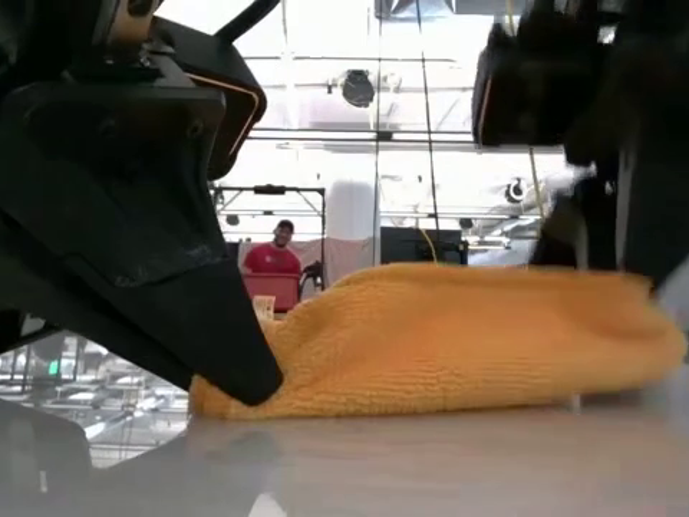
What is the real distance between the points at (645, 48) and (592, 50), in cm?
5.0
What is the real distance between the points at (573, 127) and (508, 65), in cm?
4.9
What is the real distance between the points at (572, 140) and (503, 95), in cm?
4.4
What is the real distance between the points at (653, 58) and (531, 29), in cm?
5.7
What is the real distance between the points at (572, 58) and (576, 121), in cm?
3.2
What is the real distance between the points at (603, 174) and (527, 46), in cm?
6.8
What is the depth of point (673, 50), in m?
0.151
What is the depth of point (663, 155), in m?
0.154
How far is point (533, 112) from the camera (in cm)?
22.1
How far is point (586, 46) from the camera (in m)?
0.200
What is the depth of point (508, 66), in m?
0.204
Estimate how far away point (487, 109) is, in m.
0.225
